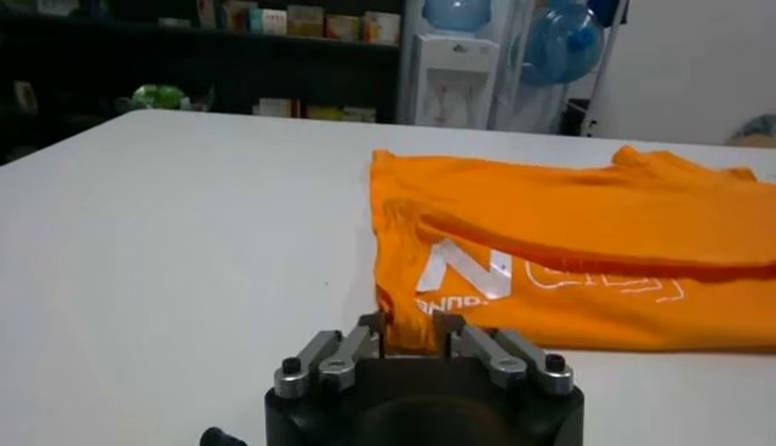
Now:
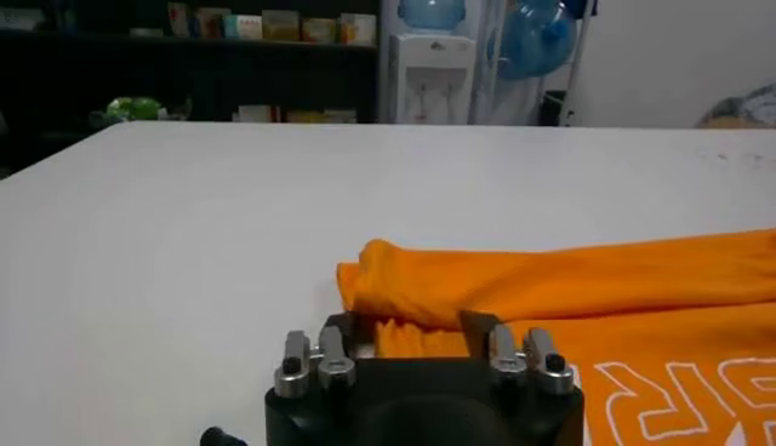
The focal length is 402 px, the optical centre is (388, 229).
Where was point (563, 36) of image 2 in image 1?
[589, 44]
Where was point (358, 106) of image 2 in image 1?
[377, 104]
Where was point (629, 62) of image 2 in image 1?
[658, 73]
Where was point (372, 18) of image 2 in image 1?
[396, 18]
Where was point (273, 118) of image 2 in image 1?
[293, 112]
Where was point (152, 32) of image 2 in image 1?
[179, 22]
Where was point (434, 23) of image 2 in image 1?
[458, 25]
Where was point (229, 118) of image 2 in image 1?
[250, 110]
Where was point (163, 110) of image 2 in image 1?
[186, 100]
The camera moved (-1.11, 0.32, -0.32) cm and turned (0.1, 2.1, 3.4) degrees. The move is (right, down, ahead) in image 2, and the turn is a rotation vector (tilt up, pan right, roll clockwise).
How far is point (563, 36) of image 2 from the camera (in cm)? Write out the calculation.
Match in image 1: (589, 44)
Lens distortion: small
Corrected for the turn = (589, 44) rotated by (-0.1, -2.1, -3.4) degrees = (560, 37)
Parallax in x = 560 − 563 = -3 px, too small to triangulate
Estimated depth ≈ 138.6 cm
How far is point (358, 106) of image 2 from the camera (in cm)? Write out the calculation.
Match in image 1: (377, 104)
Lens distortion: small
Corrected for the turn = (377, 104) rotated by (-0.1, -2.1, -3.4) degrees = (355, 106)
Parallax in x = 355 − 358 = -3 px, too small to triangulate
Estimated depth ≈ 184.4 cm
